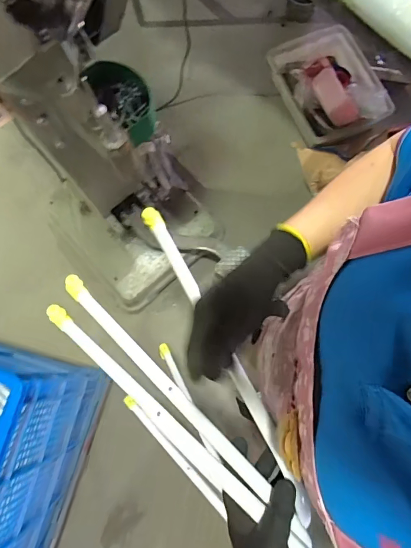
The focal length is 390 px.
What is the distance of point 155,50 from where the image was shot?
1957 millimetres

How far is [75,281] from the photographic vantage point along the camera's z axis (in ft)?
1.720

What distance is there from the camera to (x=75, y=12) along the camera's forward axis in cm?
37.5

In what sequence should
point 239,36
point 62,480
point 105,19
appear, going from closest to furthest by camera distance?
point 105,19 < point 62,480 < point 239,36

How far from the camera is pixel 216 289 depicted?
0.374m

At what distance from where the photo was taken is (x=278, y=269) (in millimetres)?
369

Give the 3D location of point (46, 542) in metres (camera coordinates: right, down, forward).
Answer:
(-0.462, 0.788, 1.179)

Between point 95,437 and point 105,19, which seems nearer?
point 105,19

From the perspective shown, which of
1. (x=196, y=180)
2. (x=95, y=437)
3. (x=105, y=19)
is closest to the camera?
(x=105, y=19)

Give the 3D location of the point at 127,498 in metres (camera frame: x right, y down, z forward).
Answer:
(-0.261, 0.766, 1.352)

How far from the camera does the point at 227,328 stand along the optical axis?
0.363 metres

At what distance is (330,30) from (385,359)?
76.91 inches

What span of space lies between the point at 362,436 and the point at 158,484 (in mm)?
1383

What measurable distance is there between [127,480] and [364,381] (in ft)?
4.479

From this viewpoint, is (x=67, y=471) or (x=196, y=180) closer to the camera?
(x=67, y=471)

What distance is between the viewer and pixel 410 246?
0.219 meters

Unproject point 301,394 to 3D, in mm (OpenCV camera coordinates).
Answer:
(75, 92, 292)

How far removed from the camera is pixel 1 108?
0.764 metres

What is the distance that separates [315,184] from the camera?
1539 millimetres

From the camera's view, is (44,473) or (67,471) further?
(67,471)

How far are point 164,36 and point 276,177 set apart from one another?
96.6cm

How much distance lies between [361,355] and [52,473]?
1.148 m

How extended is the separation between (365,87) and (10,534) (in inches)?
73.60
